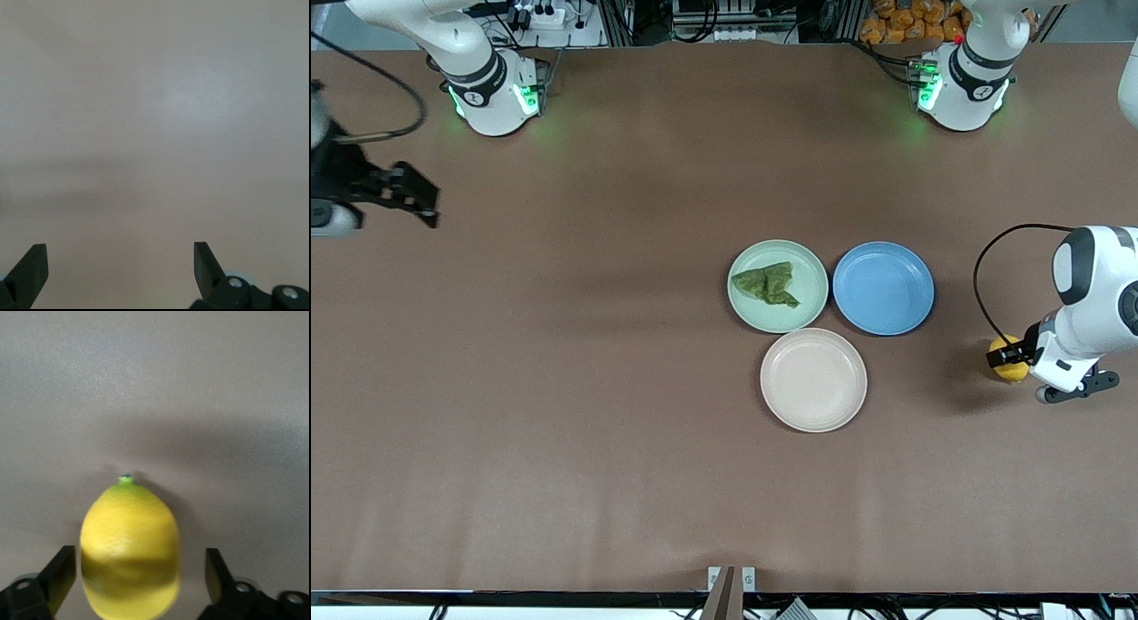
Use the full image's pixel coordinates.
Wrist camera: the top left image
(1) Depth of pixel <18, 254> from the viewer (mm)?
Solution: 608
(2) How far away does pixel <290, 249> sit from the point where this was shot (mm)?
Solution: 639
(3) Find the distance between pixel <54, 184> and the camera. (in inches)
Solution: 23.3
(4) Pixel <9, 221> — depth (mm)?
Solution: 597
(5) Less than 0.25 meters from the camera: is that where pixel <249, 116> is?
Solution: Nope
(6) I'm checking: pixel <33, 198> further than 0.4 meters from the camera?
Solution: Yep
